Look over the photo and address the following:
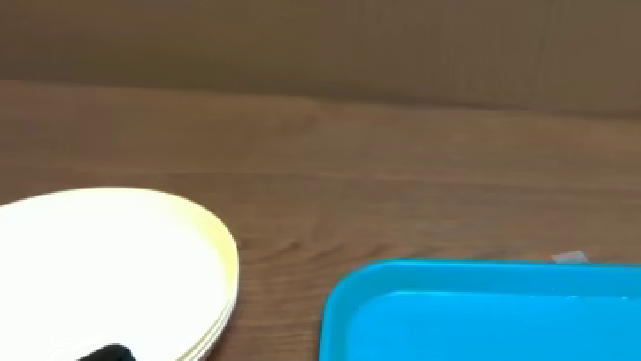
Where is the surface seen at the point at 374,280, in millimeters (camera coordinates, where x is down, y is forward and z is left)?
(61, 354, -34)

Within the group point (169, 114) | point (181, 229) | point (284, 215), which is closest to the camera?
point (181, 229)

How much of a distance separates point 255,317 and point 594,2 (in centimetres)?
45.1

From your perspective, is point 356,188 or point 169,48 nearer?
point 356,188

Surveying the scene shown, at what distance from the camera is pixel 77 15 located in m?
0.626

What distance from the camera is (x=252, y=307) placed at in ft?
1.162

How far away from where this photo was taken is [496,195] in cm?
45.7

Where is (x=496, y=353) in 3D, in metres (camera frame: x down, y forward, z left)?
(0.097, 0.312, -0.099)

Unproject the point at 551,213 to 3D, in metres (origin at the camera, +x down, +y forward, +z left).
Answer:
(0.026, 0.434, -0.183)

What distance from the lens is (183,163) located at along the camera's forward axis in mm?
502

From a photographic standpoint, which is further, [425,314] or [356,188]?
[356,188]

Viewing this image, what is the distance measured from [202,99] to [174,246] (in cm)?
26.5

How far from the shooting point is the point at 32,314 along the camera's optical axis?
35.0cm

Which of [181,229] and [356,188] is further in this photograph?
[356,188]

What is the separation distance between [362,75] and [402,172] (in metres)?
0.169

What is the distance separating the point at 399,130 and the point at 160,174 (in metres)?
0.220

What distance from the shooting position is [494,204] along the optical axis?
44.7cm

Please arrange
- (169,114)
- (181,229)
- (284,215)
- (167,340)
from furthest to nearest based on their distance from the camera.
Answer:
(169,114)
(284,215)
(181,229)
(167,340)

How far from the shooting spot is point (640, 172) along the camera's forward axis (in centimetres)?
48.9

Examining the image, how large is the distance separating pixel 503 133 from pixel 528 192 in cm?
10.8

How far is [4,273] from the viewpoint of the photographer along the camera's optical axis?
1.205ft

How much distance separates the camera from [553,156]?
515mm
